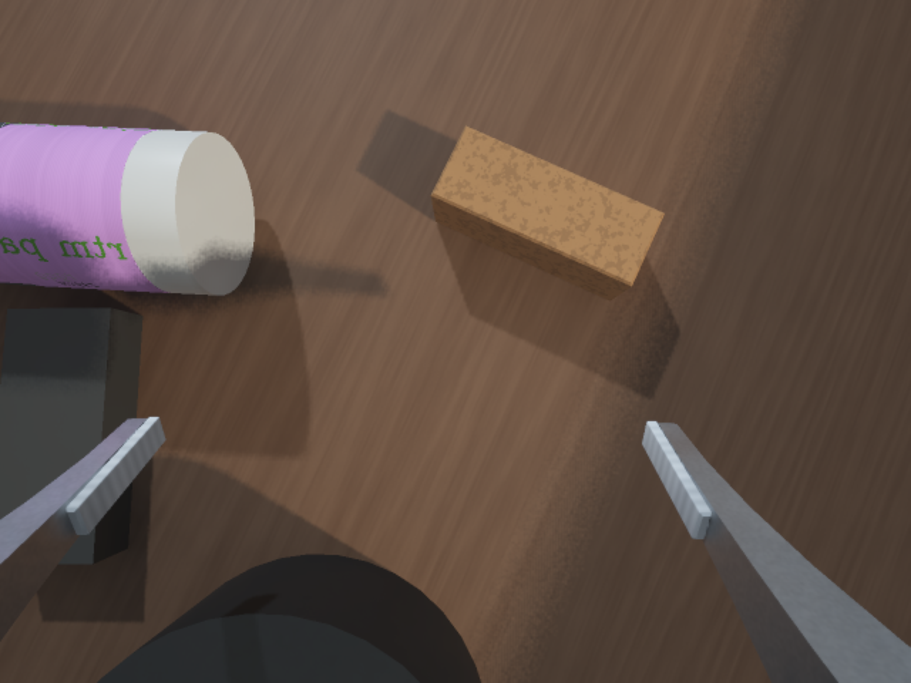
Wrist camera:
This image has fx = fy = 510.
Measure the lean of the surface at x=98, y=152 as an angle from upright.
~70 degrees.
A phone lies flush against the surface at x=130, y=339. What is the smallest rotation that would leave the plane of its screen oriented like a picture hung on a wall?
~0 degrees.
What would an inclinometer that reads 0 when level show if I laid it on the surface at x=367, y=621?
~90 degrees.
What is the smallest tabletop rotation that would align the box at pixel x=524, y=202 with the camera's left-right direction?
~26 degrees.
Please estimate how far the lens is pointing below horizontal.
~84 degrees.
